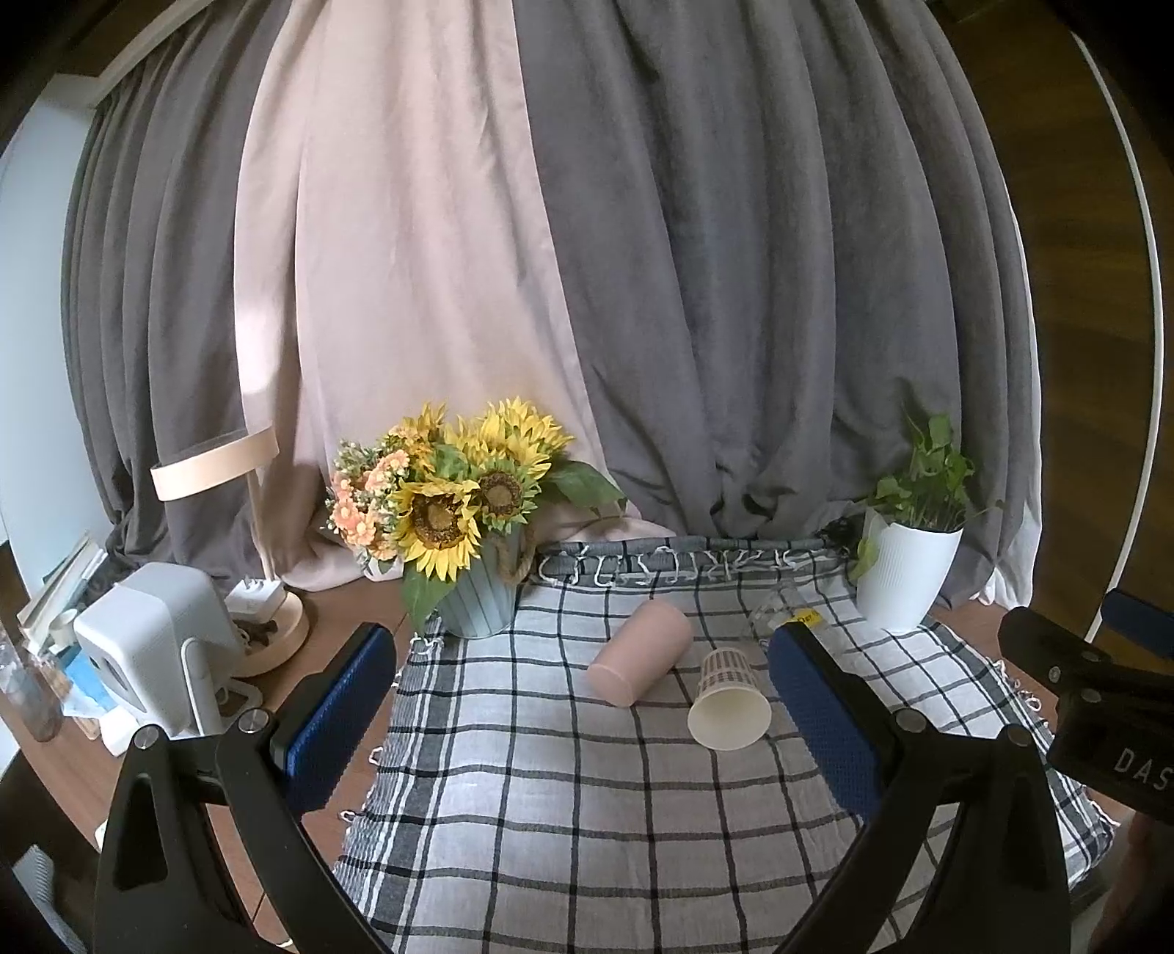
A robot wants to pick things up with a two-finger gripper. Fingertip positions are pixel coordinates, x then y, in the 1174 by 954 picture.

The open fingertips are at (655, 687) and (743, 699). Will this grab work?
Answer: No

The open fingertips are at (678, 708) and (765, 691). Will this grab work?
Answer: Yes

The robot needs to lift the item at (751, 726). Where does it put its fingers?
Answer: [[688, 680], [765, 691]]

